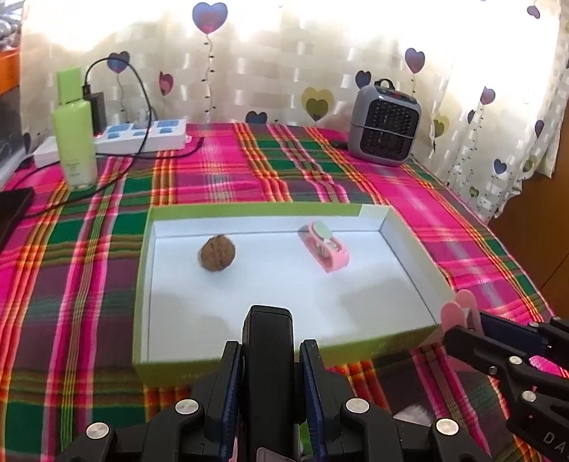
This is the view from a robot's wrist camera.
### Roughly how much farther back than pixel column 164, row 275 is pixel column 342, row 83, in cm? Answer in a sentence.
It's 33.9 cm farther away.

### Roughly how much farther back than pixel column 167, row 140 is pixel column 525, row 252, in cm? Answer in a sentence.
It's 41.8 cm farther away.

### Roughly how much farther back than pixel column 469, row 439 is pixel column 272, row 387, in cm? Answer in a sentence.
It's 3.8 cm farther away.

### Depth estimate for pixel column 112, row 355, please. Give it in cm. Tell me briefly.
Around 16.3 cm.

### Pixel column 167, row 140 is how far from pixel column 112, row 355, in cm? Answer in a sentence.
The distance is about 32.8 cm.

